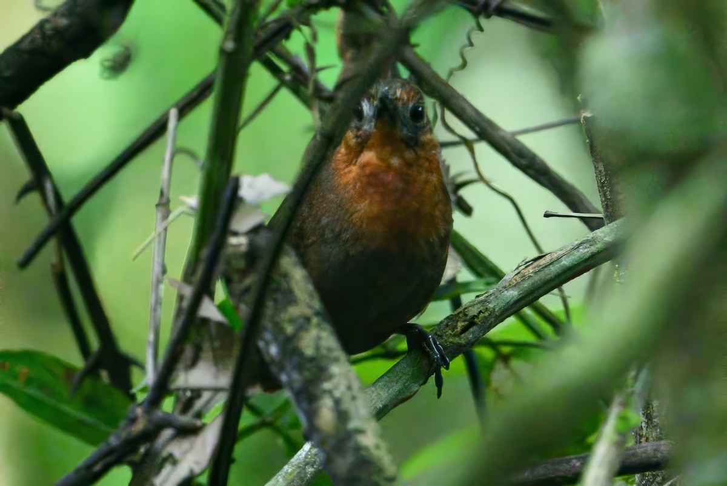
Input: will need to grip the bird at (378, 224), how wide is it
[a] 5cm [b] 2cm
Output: [a] 5cm
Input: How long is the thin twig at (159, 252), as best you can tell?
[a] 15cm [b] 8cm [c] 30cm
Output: [b] 8cm
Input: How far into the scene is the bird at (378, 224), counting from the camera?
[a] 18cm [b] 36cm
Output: [b] 36cm
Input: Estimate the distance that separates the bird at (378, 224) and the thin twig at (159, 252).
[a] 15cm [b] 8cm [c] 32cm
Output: [b] 8cm
